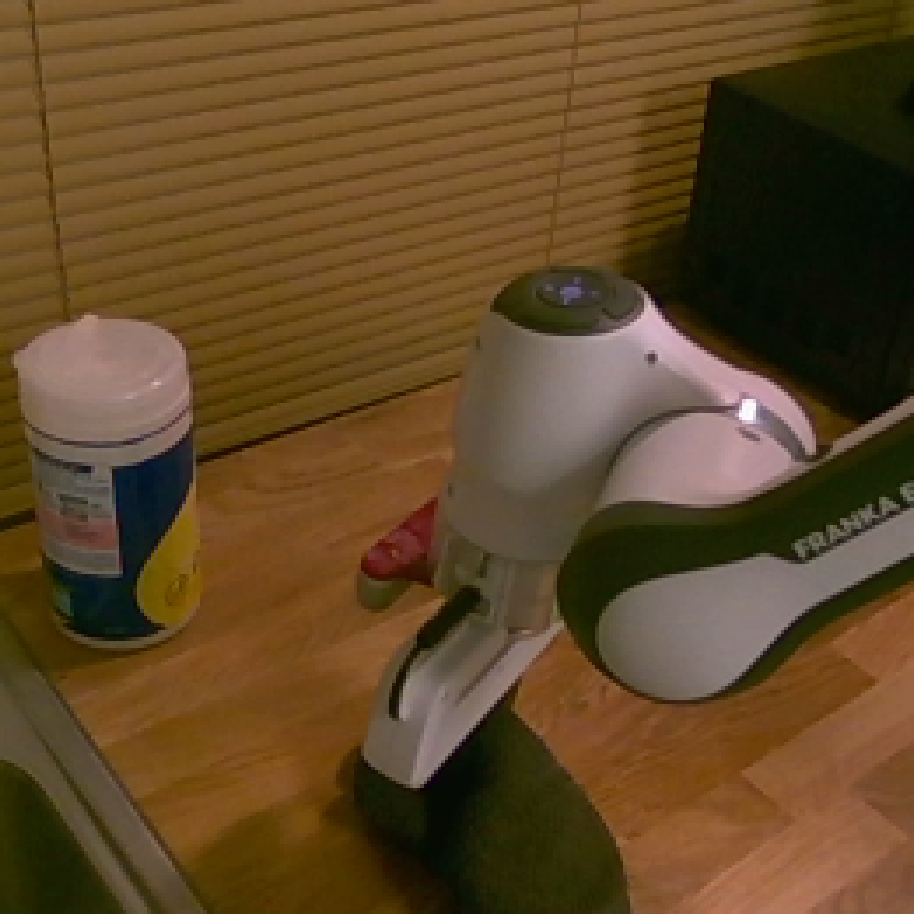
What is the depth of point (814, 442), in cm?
67.1
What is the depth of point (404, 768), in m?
0.709
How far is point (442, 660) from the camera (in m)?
0.693
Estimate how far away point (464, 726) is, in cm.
73.4
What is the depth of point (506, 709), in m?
0.816
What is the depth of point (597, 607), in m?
0.584
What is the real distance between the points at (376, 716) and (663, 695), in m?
0.176
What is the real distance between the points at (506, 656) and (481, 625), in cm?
4.2
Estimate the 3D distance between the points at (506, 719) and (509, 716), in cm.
0.4
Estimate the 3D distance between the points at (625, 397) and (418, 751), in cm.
20.9
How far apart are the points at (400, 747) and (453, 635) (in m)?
0.063
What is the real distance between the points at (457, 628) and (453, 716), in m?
0.049
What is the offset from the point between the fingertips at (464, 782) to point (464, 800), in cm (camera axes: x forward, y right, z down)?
-2.1, 0.0, 0.5
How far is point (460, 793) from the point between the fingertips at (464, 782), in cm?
2.4
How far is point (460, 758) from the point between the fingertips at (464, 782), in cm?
5.6
